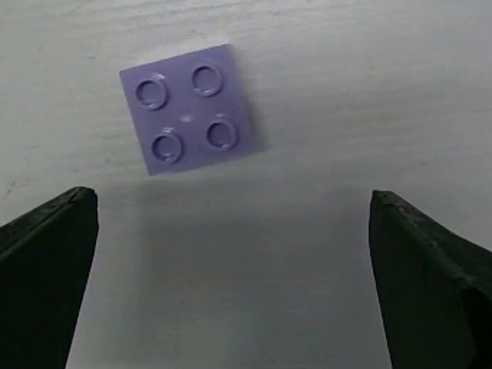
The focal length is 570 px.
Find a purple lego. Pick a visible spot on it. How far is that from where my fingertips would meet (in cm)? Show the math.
Where the fingertips would meet: at (229, 202), depth ~ 14.9 cm
Purple lego: at (185, 98), depth ~ 15.8 cm
Forward = object depth - fingertip depth = 15.8 - 14.9 = 0.9 cm
Right of the fingertips ~ -1.3 cm
Down from the fingertips ~ -2.8 cm
Straight-line distance = sqrt(forward**2 + right**2 + down**2) = sqrt(0.9**2 + (-1.3)**2 + (-2.8)**2) = 3.2 cm
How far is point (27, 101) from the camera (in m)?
0.180
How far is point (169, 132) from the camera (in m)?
0.158
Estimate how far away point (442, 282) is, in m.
0.091
